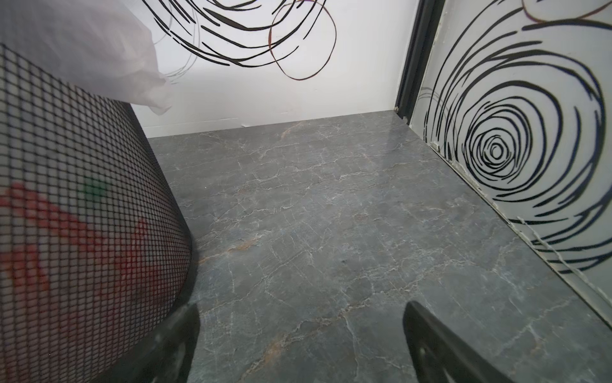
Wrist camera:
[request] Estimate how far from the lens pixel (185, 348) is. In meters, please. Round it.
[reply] It's 0.09 metres away.
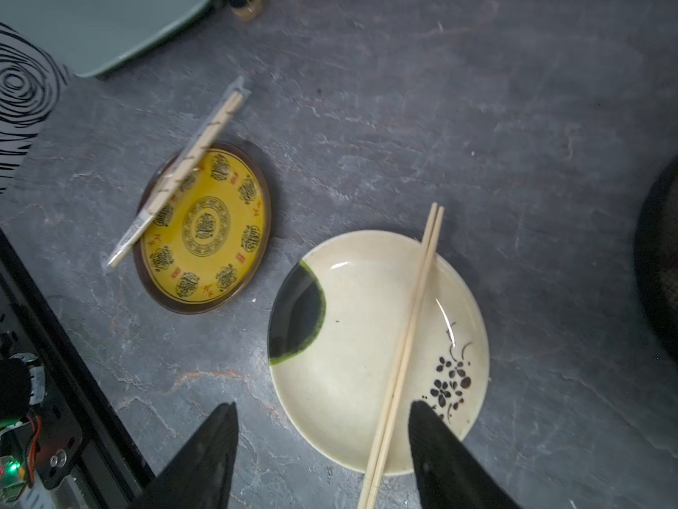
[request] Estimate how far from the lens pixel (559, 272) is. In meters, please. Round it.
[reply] It's 0.19 metres away.
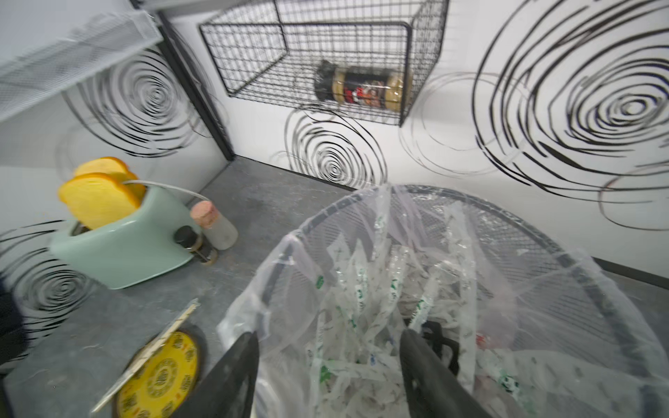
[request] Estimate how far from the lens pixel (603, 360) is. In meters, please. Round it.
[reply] It's 0.14 metres away.
